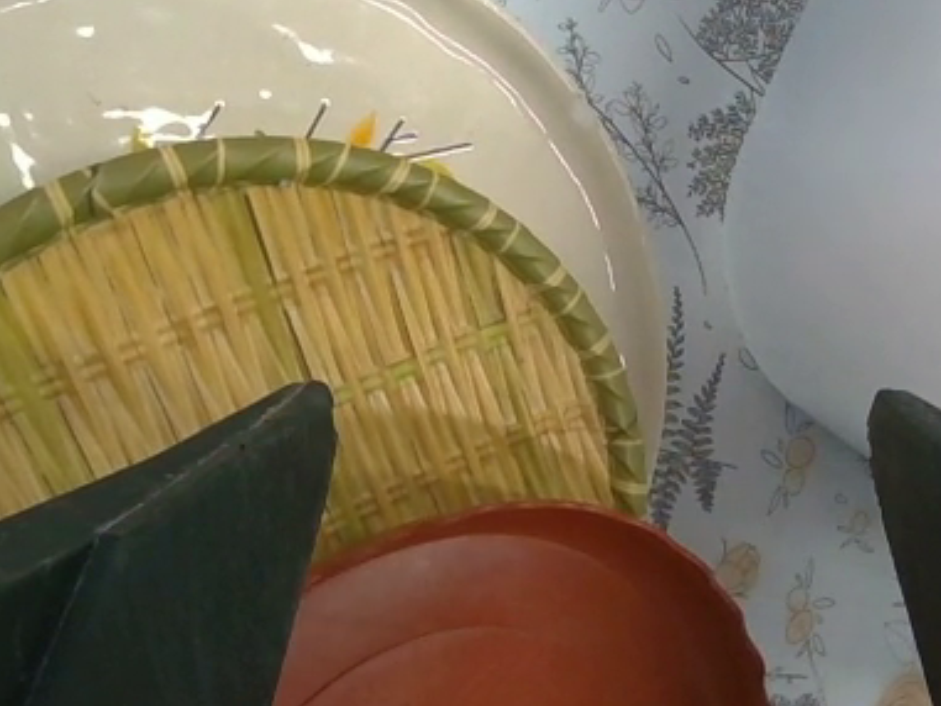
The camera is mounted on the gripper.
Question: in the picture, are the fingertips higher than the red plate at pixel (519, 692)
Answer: yes

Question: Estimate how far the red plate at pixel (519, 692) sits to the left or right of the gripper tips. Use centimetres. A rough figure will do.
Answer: 2 centimetres to the left

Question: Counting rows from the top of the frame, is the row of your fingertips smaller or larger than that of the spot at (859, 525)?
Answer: smaller

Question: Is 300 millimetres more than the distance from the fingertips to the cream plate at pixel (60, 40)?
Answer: yes

